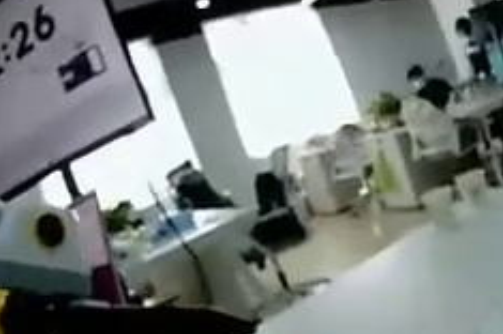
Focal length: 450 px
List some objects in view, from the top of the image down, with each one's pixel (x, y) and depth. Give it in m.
1. white office chair: [433, 133], 3.475 m
2. white office chair: [347, 144], 4.649 m
3. paper cup: [471, 185], 1.030 m
4. paper cup: [437, 202], 0.965 m

